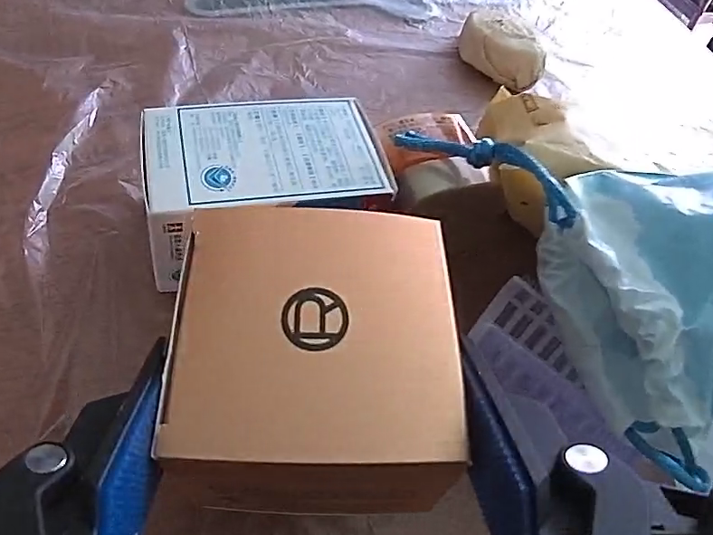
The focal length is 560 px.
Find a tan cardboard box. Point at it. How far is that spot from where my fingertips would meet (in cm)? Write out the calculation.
Where the fingertips would meet: pixel (310, 366), depth: about 13.1 cm
Tan cardboard box: pixel (314, 336), depth: about 10.2 cm
Ahead = object depth - fingertip depth = 10.2 - 13.1 = -2.9 cm
Right of the fingertips: about 0.1 cm
Down from the fingertips: about -1.3 cm
Distance = sqrt(ahead^2 + right^2 + down^2) = sqrt((-2.9)^2 + 0.1^2 + (-1.3)^2) = 3.2 cm
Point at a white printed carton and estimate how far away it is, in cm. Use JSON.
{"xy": [264, 155], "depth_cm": 17.3}
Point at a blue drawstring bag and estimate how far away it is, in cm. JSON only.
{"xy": [708, 281], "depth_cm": 12.8}
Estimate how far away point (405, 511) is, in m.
0.11
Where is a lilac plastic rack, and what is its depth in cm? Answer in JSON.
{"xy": [536, 354], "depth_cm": 15.5}
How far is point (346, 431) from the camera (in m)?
0.09
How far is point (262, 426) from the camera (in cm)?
9.1
